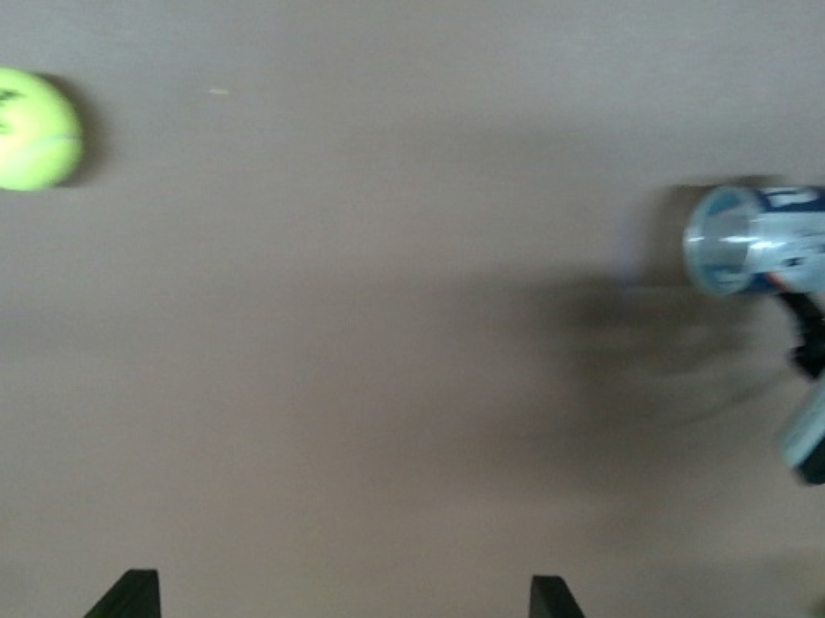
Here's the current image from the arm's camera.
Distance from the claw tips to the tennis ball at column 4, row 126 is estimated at 13.1 inches.
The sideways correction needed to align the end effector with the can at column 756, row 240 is 9.9 inches right.
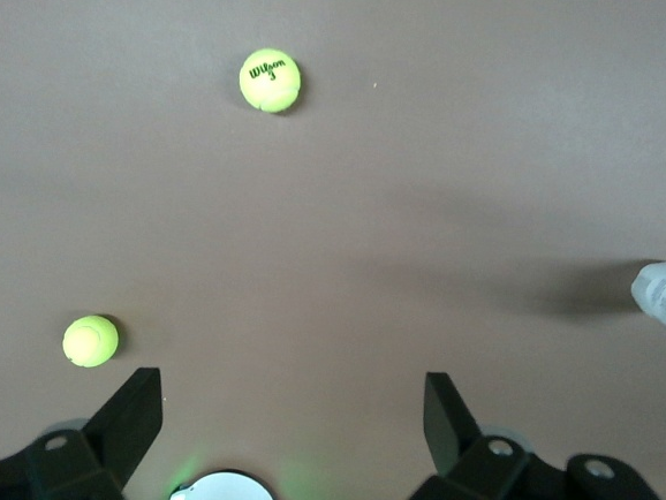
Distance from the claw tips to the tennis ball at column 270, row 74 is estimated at 15.4 inches.
